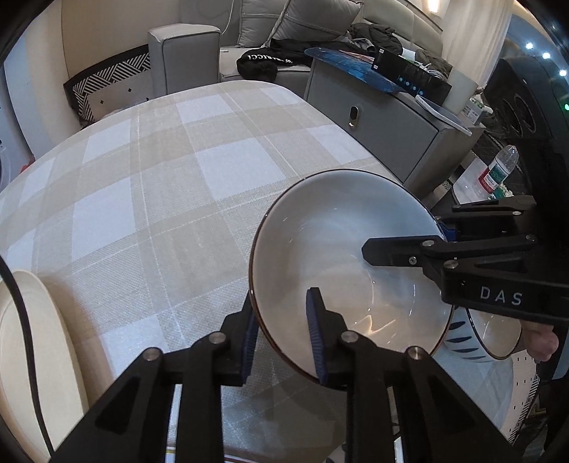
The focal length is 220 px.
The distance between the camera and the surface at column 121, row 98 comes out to 35 in.
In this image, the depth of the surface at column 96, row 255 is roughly 5 in.
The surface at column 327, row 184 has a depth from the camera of 5 in.
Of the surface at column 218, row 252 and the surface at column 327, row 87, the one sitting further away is the surface at column 327, row 87.
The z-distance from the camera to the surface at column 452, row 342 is 4 in.
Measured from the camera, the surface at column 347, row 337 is 3 in away.
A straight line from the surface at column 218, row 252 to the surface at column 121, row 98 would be 56 in long.
